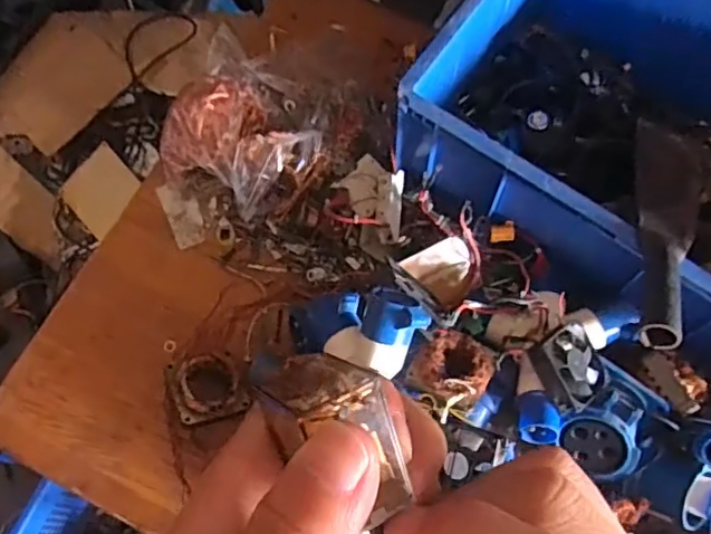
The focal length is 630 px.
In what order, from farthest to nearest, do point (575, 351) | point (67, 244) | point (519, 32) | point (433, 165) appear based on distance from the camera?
point (67, 244)
point (519, 32)
point (433, 165)
point (575, 351)

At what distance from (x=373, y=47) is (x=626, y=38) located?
36.0 centimetres

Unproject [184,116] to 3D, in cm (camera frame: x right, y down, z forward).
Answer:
(-21.4, -18.2, 84.9)

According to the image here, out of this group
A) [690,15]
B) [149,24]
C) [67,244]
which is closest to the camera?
[690,15]

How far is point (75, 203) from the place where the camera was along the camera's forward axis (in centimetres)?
123.2

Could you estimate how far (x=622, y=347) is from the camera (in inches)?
28.18

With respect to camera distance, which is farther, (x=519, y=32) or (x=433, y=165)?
(x=519, y=32)

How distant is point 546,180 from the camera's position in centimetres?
67.8

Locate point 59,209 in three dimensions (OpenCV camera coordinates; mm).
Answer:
(-553, -97, 1241)

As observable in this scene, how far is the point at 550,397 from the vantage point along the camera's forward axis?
25.25 inches

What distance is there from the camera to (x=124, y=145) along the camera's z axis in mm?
1261

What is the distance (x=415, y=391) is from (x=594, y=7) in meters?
0.599

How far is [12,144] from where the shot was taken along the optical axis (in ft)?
4.228

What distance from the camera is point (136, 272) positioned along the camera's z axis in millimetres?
874

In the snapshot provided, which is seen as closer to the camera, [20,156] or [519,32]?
[519,32]

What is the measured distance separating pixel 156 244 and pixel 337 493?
31.71 inches

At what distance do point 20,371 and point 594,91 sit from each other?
0.826 metres

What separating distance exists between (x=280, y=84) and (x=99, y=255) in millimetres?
345

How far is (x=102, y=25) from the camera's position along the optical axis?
1.358 m

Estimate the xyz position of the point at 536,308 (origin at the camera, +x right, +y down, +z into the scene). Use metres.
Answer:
(0.209, 0.052, 0.718)

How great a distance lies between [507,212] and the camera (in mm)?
793

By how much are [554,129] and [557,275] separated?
0.648 ft
